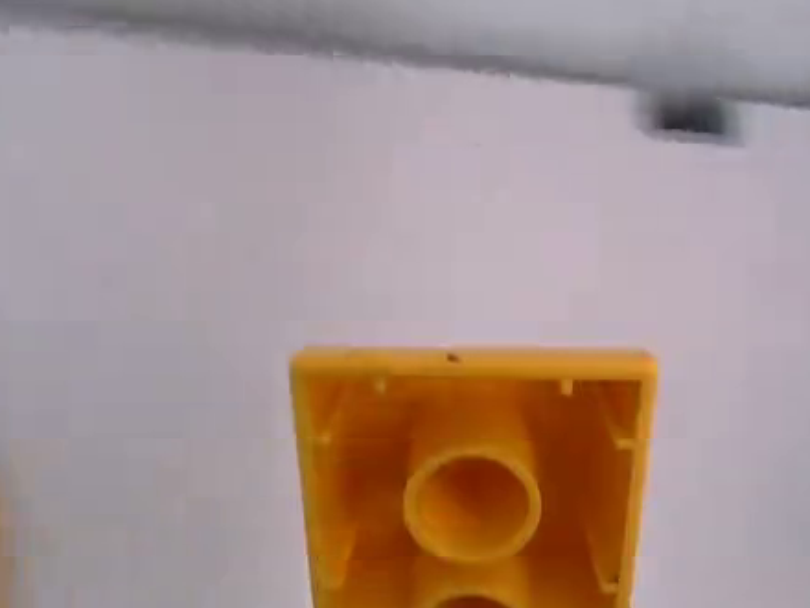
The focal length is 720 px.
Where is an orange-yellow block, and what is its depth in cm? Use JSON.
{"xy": [474, 479], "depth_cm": 7.8}
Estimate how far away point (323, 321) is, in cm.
32.9
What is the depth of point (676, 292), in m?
0.40
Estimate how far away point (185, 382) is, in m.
0.30
